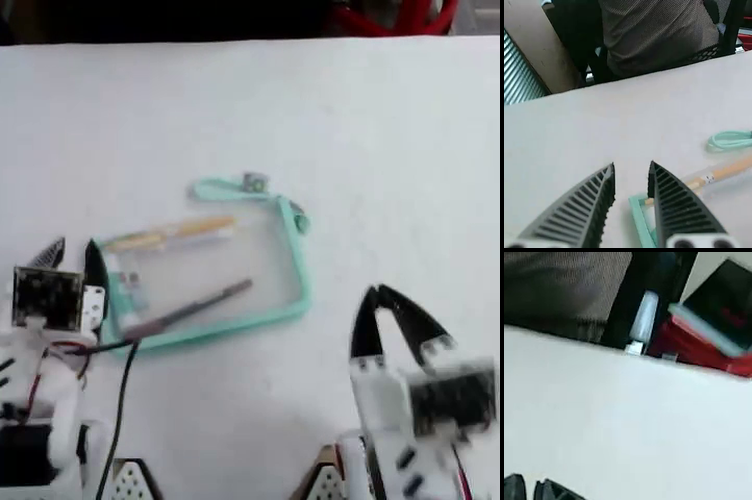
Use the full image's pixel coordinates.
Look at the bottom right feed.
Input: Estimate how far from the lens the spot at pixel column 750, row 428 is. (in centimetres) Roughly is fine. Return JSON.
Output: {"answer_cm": 54}
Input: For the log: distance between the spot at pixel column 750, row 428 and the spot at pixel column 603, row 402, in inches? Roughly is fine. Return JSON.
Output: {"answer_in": 6}
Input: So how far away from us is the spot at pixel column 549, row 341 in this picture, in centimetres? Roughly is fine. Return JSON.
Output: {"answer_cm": 57}
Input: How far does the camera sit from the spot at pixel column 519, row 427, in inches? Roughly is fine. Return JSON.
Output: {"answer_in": 17}
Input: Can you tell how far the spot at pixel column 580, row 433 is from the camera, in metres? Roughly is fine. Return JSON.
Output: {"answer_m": 0.46}
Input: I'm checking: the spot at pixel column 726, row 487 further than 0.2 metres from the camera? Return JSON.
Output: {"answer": true}
